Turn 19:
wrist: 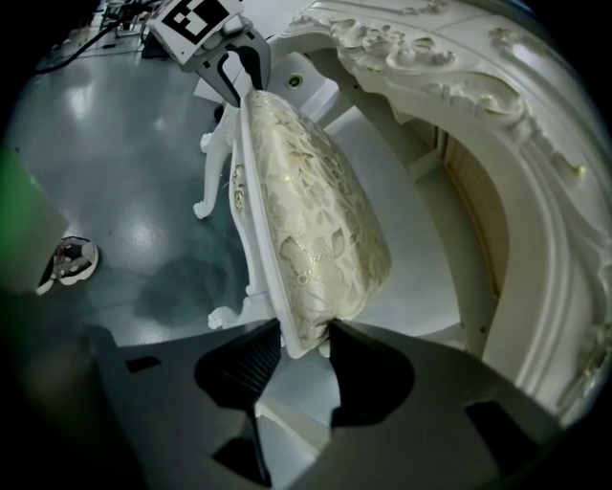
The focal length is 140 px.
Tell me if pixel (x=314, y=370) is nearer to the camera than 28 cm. No
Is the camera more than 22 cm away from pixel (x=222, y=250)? Yes
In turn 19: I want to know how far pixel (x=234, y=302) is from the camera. 41.3 cm
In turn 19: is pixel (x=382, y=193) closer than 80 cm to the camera Yes
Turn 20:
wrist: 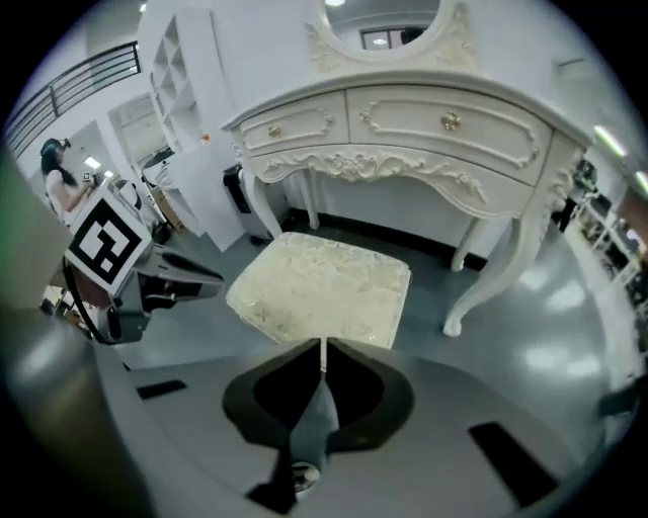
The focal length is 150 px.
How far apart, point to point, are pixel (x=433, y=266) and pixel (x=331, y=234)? 66.3 cm
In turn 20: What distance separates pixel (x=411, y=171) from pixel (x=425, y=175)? 3.0 cm
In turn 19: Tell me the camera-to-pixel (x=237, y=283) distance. 44.1 cm
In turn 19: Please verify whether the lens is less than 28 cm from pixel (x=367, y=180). No
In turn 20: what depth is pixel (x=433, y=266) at 73.4 cm
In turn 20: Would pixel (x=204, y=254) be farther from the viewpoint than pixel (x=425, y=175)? Yes
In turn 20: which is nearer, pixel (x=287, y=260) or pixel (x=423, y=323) Pixel (x=287, y=260)
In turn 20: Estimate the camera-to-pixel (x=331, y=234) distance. 103.1 cm
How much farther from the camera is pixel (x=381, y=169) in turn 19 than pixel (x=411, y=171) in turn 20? 17.2 cm
